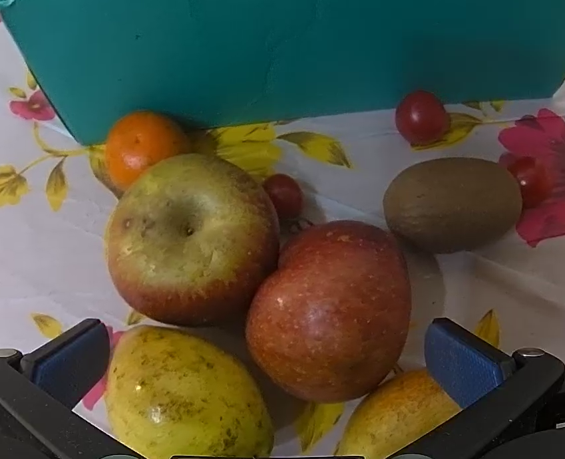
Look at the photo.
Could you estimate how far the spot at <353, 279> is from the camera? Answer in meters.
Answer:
Approximately 0.163 meters.
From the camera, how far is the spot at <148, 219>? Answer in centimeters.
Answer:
It's roughly 17.9 centimeters from the lens.
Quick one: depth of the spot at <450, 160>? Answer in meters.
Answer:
Its depth is about 0.218 meters.
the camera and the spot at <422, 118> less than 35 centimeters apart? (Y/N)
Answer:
Y
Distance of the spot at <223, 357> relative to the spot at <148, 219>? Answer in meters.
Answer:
Approximately 0.057 meters.
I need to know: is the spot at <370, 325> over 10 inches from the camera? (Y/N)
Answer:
N
